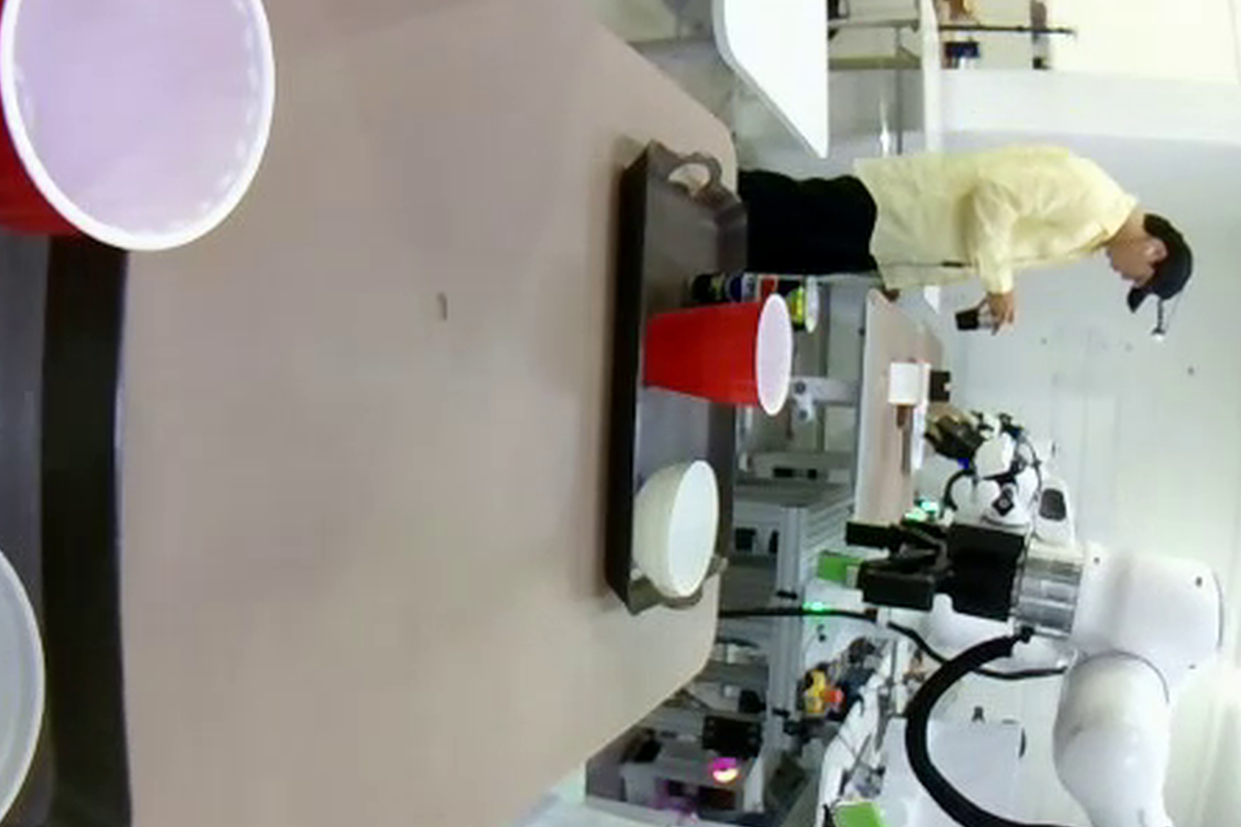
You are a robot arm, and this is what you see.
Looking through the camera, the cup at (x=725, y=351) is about 79.5 cm away.
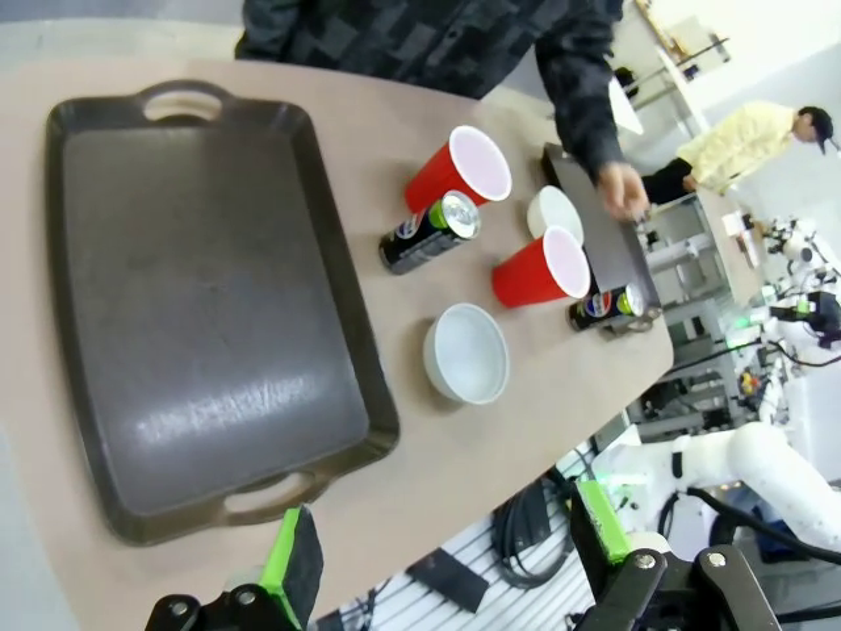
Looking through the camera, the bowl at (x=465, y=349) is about 54.6 cm away.
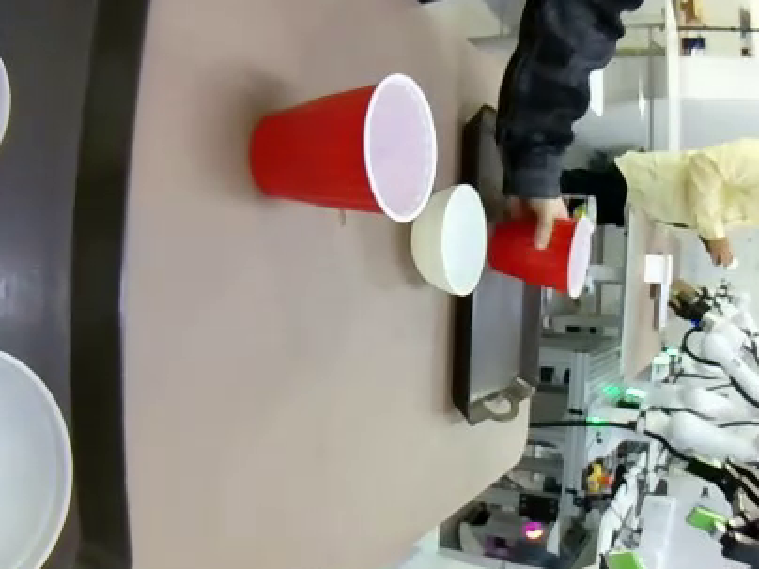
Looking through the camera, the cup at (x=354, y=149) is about 40.0 cm away.
